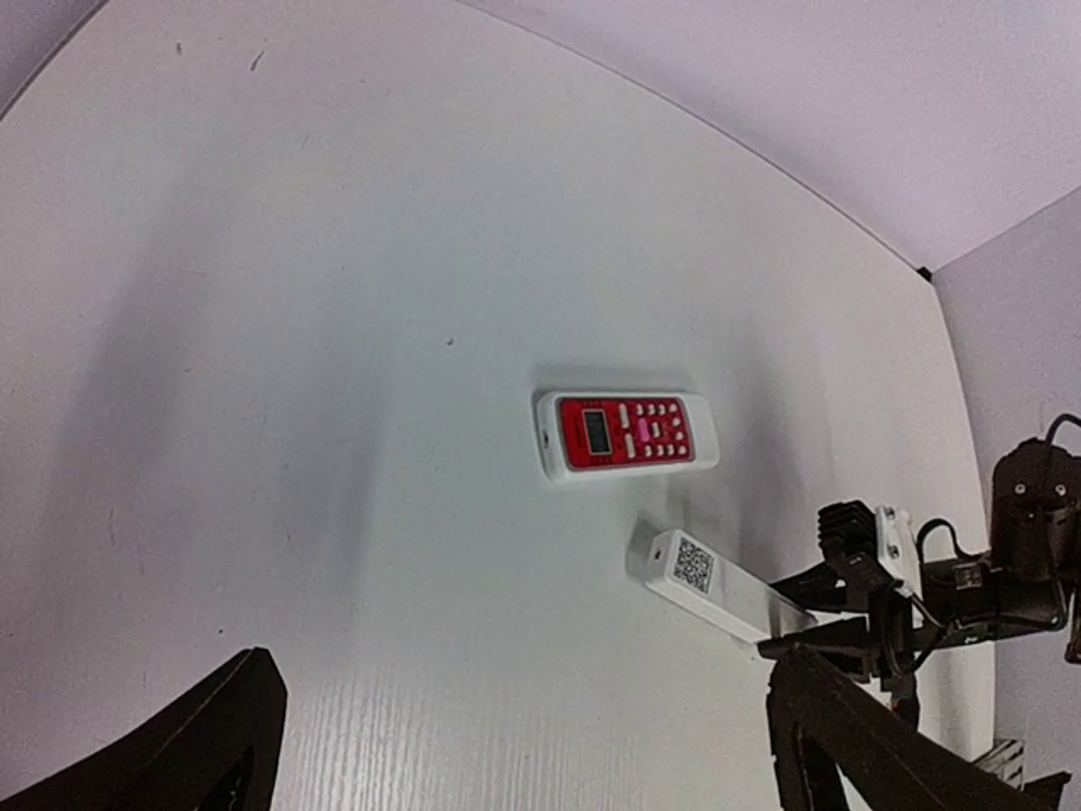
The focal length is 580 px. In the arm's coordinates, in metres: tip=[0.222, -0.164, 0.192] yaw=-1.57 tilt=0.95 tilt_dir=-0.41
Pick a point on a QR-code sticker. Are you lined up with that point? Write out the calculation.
QR-code sticker: at (693, 561)
Spot straight below the gripper: (331, 642)
Offset right in the picture ~ 0.204 m
Offset up in the picture ~ 0.049 m
Picture right, in the arm's axes = (cos(yaw), sin(yaw)) = (cos(-1.57), sin(-1.57)) = (0.001, -1.000)
Picture up, in the arm's axes = (-sin(yaw), cos(yaw)) = (1.000, 0.001)
Move = offset right * picture right + offset up * picture up = 0.204 * (0.001, -1.000) + 0.049 * (1.000, 0.001) = (0.049, -0.204) m
Goal = tip + move = (0.222, -0.164) + (0.049, -0.204) = (0.271, -0.368) m
Length of the move = sqrt(0.049**2 + (-0.204)**2) = 0.210 m
Lined up (within 0.02 m)? 0.210 >= 0.02, so no
